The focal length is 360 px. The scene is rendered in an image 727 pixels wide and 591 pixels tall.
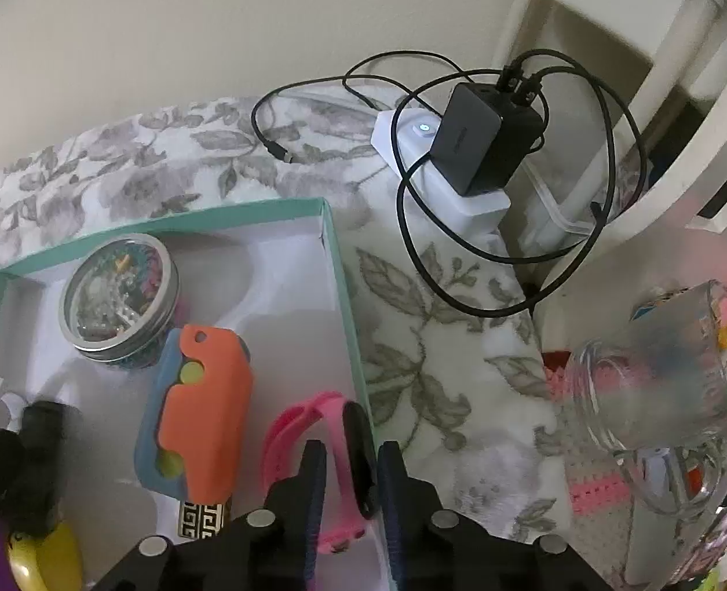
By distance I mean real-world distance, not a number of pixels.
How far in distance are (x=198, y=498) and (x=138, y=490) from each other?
57 mm

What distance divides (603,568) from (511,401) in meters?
0.141

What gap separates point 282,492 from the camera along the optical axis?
0.082 metres

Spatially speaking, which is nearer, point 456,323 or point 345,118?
point 456,323

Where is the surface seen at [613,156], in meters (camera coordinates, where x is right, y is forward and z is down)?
(0.132, 0.147, -0.081)

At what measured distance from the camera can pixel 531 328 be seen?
0.674ft

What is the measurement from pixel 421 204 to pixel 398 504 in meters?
0.191

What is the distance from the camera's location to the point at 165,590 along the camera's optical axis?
1.71 inches

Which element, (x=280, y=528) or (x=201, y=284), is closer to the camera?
(x=280, y=528)

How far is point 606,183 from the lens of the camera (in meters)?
0.211

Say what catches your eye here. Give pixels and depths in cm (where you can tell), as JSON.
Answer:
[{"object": "white power strip", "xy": [434, 180], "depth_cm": 22.3}, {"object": "clear glass jar", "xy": [660, 389]}, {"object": "black charger", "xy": [487, 128], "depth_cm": 17.0}]

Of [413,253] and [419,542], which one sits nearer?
[419,542]

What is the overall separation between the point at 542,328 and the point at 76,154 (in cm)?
43.0

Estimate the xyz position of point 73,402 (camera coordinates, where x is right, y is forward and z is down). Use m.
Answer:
(-0.158, 0.140, 0.050)

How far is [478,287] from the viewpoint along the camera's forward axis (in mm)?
214

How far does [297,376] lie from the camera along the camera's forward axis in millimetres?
167

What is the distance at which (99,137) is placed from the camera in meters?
0.262

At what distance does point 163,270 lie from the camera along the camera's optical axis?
0.497 ft
